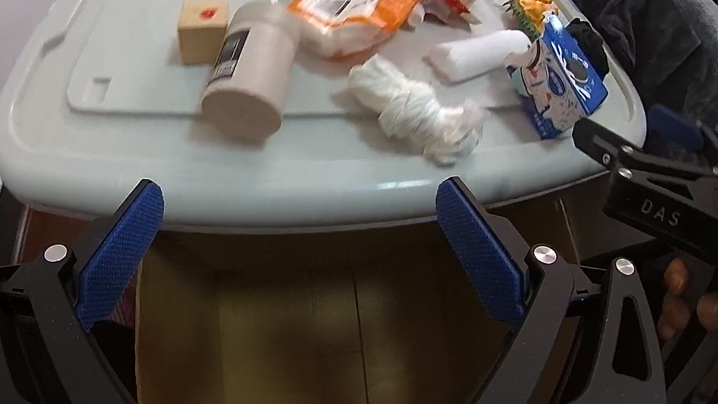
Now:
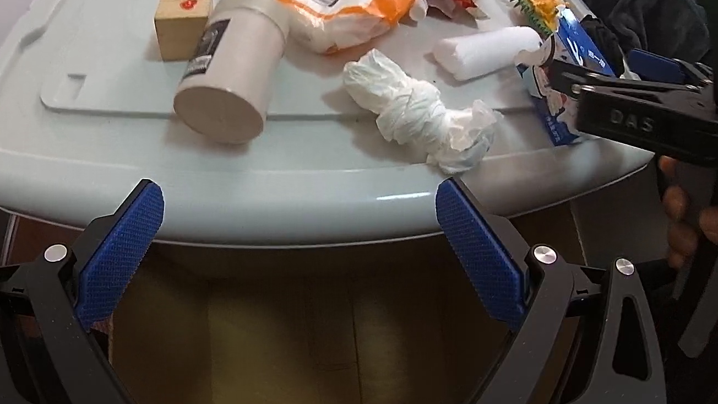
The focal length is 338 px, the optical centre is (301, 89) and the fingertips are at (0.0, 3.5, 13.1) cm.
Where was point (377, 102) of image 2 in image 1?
[379, 102]
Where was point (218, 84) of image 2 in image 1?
[242, 88]
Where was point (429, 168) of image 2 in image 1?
[425, 160]
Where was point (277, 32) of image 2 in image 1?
[290, 40]
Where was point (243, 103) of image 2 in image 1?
[264, 105]
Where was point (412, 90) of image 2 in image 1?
[410, 91]
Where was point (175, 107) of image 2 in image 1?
[202, 108]
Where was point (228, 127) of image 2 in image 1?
[248, 125]
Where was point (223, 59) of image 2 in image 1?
[246, 65]
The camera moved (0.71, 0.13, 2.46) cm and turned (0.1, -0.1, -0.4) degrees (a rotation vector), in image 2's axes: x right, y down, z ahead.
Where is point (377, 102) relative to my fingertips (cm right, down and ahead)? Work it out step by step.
Match in image 1: (379, 102)
Lens distortion: small
Without the rotation = (379, 102) rotated by (-0.1, 0.1, 0.4) degrees = (380, 103)
Parallax in x = 380 - 377 = 3 px, too small to triangulate
Depth by eye: about 18.0 cm
Right of the camera = (x - centre x) * depth / focal length = (377 - 301) * 18.0 / 338 = 4.0 cm
Down from the camera = (y - centre y) * depth / focal length = (102 - 89) * 18.0 / 338 = 0.7 cm
Offset = (right, down, depth) - fingertips = (4.0, 0.7, 18.0) - (0.0, 3.5, 13.1) = (4.0, -2.8, 4.9) cm
Between the fingers? no
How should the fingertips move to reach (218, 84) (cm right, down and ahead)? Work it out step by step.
Match in image 1: (242, 88)
Lens distortion: small
Without the rotation = (242, 88) rotated by (-0.1, 0.1, 0.4) degrees = (243, 88)
Parallax in x = 243 - 218 = 25 px
Pixels from centre = 243 - 301 = -58 px
Depth = (focal length * move right - pixels from centre * move ahead) / parallax = (338 * 0.71 - (-58) * 2.46) / 25 = (239.98 - (-142.68)) / 25 = 382.66 / 25 = 15.3 cm
Right of the camera = (x - centre x) * depth / focal length = (218 - 301) * 15.3 / 338 = -3.8 cm
Down from the camera = (y - centre y) * depth / focal length = (84 - 89) * 15.3 / 338 = -0.2 cm
Offset = (right, down, depth) - fingertips = (-3.8, -0.2, 15.3) - (0.0, 3.5, 13.1) = (-3.8, -3.7, 2.2) cm
Between the fingers? no
